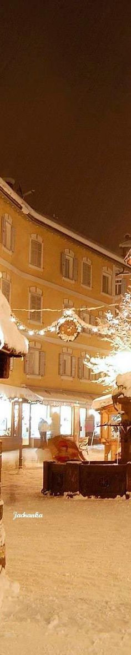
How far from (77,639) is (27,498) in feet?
31.9

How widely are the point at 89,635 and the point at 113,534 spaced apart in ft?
17.0

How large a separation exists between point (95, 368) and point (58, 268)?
14.2 metres

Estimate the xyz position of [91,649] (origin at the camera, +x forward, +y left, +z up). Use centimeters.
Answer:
(537, -20, -250)

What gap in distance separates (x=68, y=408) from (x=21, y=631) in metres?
35.3

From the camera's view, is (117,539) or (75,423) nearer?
(117,539)

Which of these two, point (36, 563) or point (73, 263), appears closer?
point (36, 563)

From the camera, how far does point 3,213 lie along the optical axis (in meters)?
33.4

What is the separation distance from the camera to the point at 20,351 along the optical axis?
7.82 metres

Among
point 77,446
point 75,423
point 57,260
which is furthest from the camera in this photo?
point 57,260

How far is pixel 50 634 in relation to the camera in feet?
18.6

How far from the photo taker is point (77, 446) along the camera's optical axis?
2095 cm

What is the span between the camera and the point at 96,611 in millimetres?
6344

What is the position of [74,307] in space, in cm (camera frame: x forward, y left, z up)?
(4075, -51, 119)

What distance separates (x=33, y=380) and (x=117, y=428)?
17.9 m

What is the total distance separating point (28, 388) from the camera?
35.9 m

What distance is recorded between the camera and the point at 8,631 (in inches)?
223

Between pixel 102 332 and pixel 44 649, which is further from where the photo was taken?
pixel 102 332

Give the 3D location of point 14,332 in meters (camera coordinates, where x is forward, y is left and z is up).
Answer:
(7.75, 0.57, -0.06)

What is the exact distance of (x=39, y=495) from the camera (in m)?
15.8

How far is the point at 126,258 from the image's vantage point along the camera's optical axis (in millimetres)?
19594

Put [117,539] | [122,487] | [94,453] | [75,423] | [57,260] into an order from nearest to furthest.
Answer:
1. [117,539]
2. [122,487]
3. [75,423]
4. [94,453]
5. [57,260]

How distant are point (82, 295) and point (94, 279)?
2.01 metres
